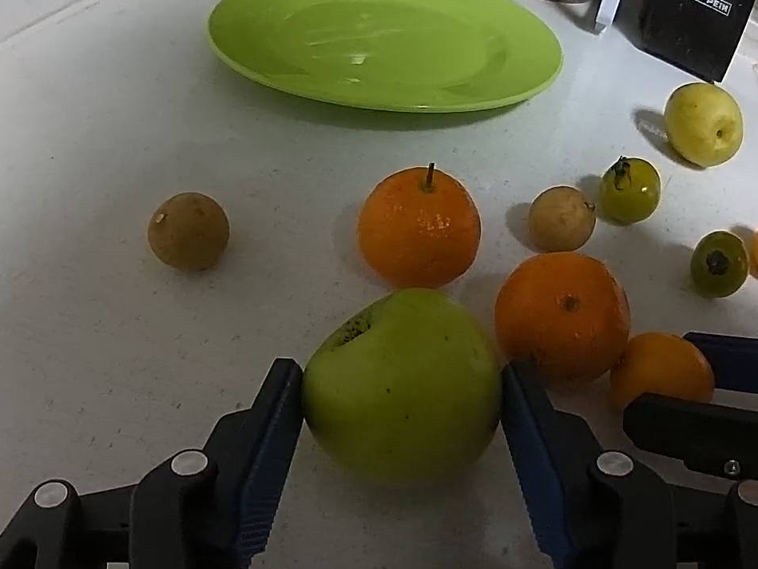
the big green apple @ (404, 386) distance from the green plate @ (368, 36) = 9.9 inches.
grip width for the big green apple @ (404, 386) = 1.8 inches.
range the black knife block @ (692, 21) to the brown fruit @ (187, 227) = 15.9 inches.
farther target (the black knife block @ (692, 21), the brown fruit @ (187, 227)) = The black knife block.
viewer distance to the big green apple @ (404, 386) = 3.8 inches.
